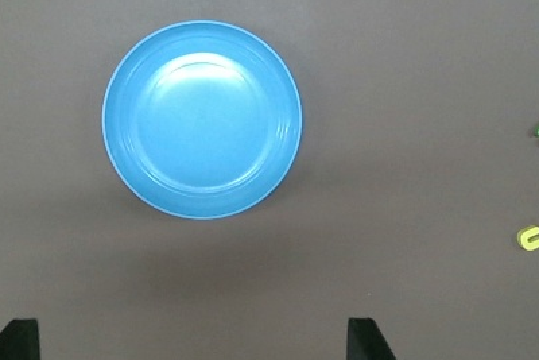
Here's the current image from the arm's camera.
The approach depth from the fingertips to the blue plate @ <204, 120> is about 37.5 cm.
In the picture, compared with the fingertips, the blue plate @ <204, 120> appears higher.
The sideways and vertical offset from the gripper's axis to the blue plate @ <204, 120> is 1.5 cm left and 4.2 cm up.
